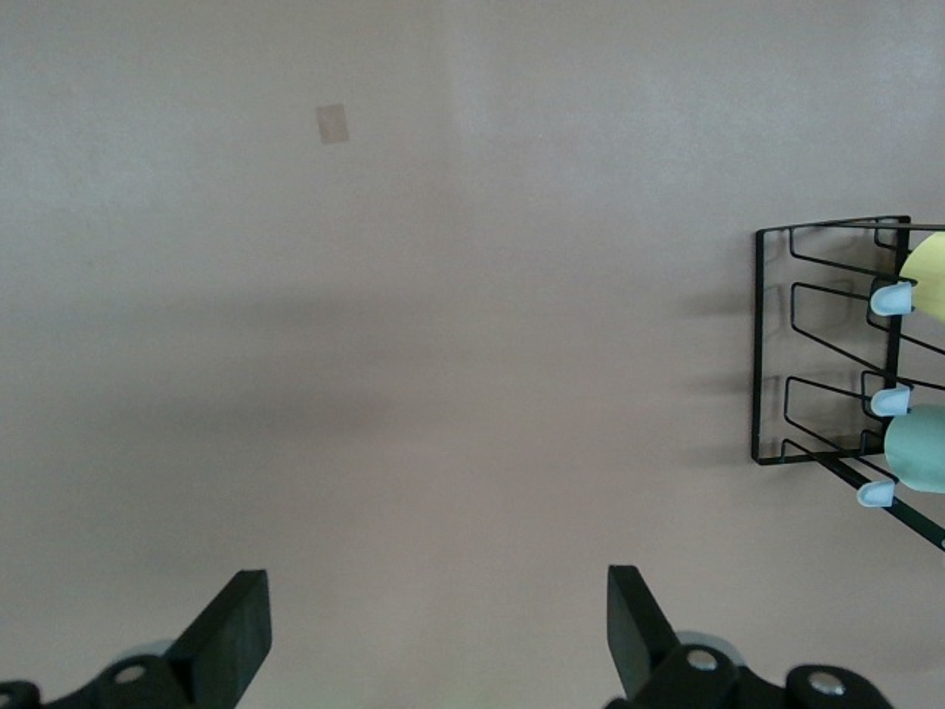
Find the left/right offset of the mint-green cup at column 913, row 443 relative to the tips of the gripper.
My estimate is 31.7cm right.
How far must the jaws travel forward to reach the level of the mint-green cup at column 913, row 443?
Roughly 23.5cm.
